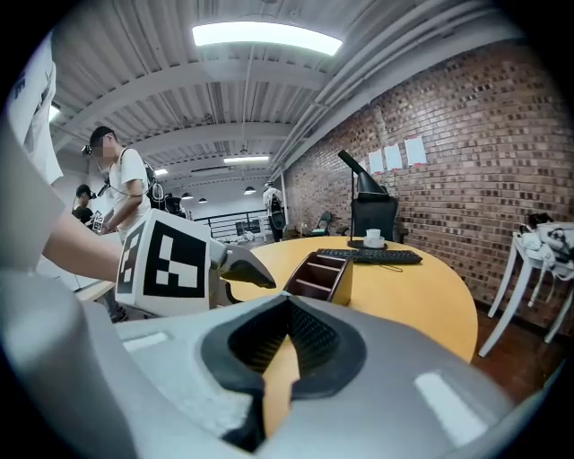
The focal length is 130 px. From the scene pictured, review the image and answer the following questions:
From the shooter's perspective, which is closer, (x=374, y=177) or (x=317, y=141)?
(x=374, y=177)

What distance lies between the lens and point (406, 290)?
28.7 cm

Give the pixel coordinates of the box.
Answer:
(321, 274)

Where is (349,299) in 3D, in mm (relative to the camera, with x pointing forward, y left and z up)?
(309, -157, -186)

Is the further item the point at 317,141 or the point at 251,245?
the point at 251,245

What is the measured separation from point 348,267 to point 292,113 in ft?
10.956

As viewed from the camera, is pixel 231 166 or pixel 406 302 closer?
pixel 406 302

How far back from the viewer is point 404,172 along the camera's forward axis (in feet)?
3.975

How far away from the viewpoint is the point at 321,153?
104.75 inches

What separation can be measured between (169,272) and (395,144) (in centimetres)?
205.6

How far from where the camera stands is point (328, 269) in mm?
277

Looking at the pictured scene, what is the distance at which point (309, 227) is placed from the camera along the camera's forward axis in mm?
3752

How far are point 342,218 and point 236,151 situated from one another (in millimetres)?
3752

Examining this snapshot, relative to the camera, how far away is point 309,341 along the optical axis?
0.231 ft

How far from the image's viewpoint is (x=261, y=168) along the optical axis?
187.69 inches

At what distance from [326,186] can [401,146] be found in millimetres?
1646

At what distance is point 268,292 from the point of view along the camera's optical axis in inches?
15.14

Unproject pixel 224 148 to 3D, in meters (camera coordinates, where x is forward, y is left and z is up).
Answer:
(3.425, 1.868, 2.340)
